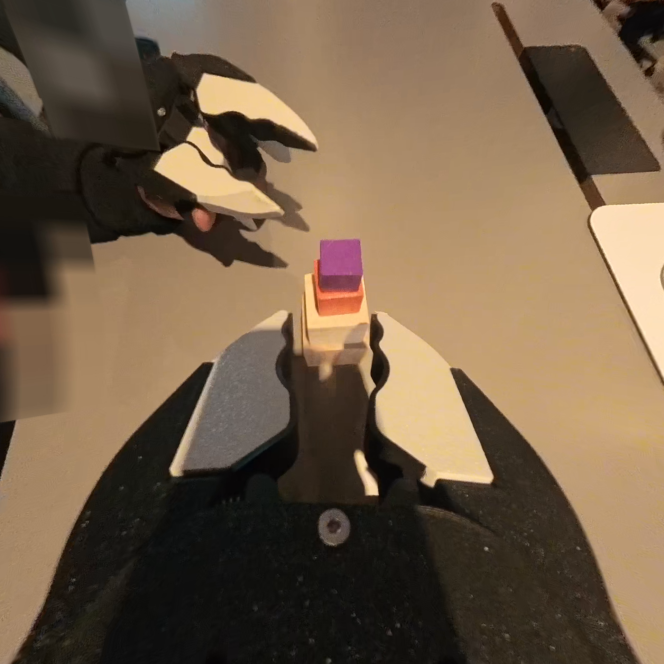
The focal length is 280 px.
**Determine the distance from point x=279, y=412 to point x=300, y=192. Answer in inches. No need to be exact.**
About 12in.

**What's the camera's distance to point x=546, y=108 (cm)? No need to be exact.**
About 38cm.

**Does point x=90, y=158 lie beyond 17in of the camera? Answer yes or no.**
No.

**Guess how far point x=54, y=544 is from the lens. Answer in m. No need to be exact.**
About 0.20m.

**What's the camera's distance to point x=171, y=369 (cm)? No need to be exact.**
About 25cm.

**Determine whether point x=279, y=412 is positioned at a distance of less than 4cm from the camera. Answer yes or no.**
No.

